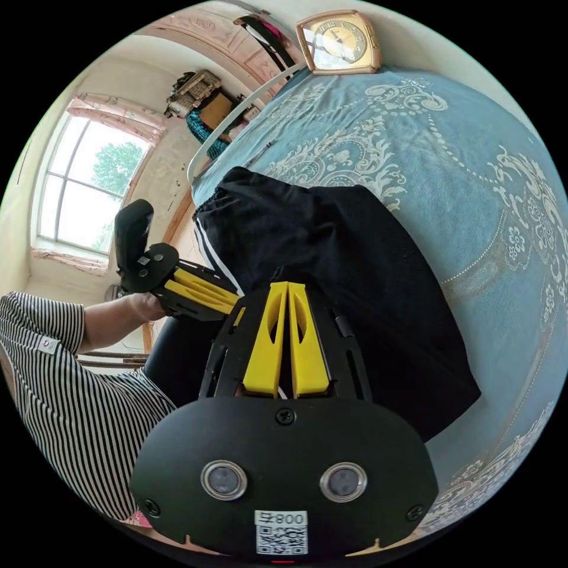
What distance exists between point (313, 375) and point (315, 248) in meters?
0.21

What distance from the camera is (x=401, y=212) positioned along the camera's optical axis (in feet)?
0.70

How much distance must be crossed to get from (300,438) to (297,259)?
239 millimetres

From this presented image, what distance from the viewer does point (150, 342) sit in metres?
2.90

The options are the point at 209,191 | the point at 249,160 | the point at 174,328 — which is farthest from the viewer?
the point at 209,191

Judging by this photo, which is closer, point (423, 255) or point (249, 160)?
point (423, 255)

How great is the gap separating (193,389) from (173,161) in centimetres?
345.8

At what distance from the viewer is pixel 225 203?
0.40 m

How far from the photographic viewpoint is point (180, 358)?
0.35 metres

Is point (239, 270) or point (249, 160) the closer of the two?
point (239, 270)

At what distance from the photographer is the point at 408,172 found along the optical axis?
204 mm

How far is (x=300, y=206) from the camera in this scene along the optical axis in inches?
10.79

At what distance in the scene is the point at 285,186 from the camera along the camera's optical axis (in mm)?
317

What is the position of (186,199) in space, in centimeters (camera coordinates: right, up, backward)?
(-192.6, 172.4, -258.5)

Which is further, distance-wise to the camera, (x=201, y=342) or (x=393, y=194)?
(x=201, y=342)

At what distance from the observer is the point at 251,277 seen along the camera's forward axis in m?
0.33

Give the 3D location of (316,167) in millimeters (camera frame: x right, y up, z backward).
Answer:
(70, 280, -320)

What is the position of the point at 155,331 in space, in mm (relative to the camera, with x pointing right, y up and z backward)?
(-2651, -864, -2707)

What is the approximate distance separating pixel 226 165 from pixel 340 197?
624 mm

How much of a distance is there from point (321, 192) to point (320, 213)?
0.05 metres

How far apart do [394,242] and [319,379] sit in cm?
21.0

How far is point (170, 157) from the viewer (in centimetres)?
190.7

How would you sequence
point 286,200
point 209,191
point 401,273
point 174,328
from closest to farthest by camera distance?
point 401,273, point 286,200, point 174,328, point 209,191
